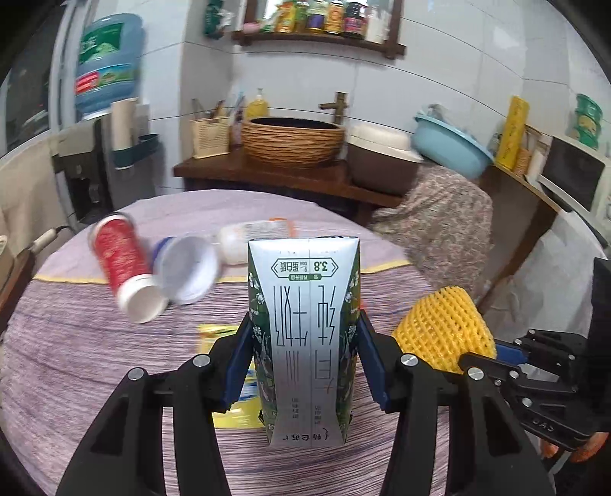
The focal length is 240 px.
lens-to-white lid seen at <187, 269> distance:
0.289 metres
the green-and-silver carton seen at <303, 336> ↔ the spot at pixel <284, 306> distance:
0.015 metres
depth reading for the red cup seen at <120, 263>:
0.214 metres
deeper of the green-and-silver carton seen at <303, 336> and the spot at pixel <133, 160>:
the spot at pixel <133, 160>
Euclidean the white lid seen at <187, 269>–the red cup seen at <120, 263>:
0.097 metres
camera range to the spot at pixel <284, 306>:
0.094 metres
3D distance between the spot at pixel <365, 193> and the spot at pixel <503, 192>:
0.874 metres
